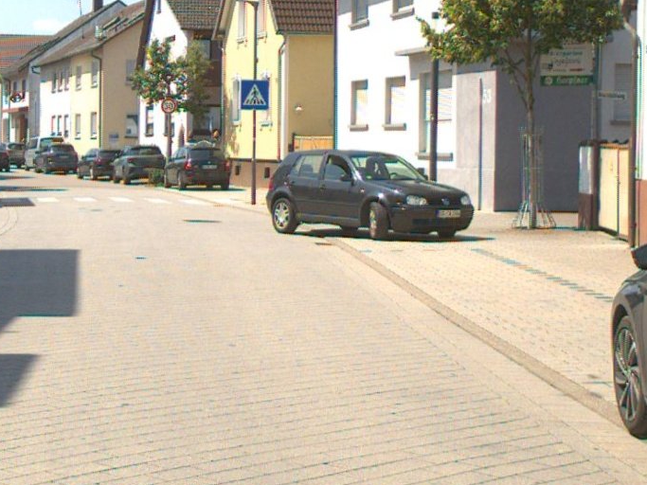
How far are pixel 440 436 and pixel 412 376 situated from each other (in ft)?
7.34

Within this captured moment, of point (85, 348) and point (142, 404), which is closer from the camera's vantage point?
point (142, 404)

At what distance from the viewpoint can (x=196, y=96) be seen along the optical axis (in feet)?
197

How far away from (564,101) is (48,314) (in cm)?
2330

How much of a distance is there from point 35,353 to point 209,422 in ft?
9.47

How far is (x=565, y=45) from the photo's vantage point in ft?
95.0

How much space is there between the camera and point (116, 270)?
18.3 metres

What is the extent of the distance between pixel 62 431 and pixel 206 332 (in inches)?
180

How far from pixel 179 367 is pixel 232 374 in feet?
1.52

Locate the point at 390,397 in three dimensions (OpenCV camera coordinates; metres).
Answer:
(0.41, 0.92, 9.71)

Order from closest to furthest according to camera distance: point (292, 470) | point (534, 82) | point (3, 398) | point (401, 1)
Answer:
point (292, 470), point (3, 398), point (534, 82), point (401, 1)

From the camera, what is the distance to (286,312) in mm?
14566

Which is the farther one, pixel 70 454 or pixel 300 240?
pixel 300 240

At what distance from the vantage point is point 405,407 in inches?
367

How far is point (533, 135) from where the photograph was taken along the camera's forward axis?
28600 mm

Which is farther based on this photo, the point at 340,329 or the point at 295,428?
the point at 340,329

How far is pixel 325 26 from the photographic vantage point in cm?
5220

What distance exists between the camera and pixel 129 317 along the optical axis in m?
13.5

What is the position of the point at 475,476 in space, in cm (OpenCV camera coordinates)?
(71, 106, 745)

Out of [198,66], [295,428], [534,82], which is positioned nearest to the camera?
[295,428]

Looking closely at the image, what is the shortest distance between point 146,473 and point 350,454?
126 centimetres

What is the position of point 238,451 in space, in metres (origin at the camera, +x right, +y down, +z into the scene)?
(-0.44, 1.01, 7.81)

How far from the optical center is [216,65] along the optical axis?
64843mm
